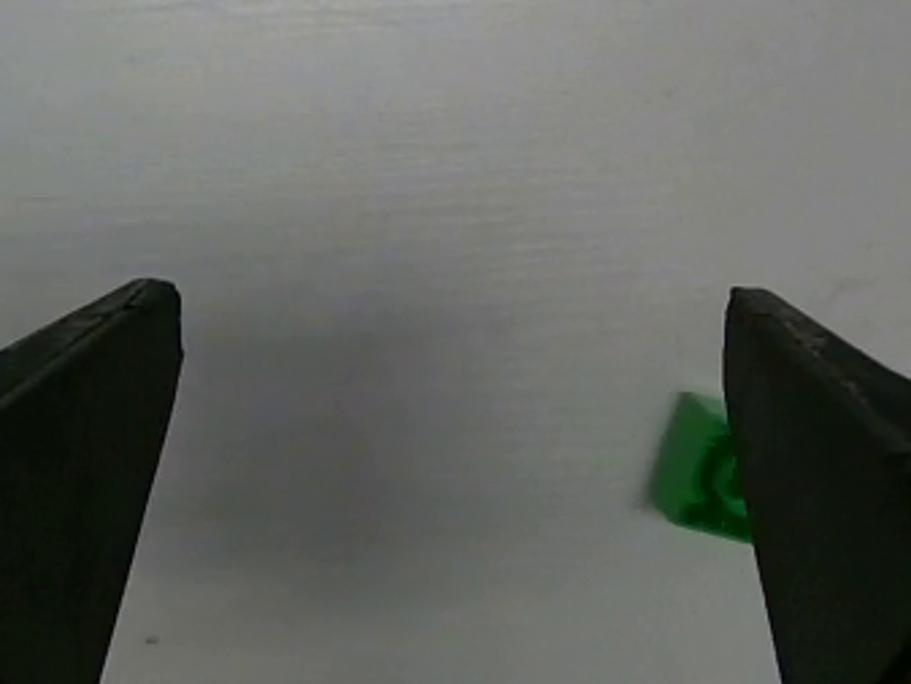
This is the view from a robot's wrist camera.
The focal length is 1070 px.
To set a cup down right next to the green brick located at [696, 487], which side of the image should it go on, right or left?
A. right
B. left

A.

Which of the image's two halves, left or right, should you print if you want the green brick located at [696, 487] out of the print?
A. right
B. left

B.

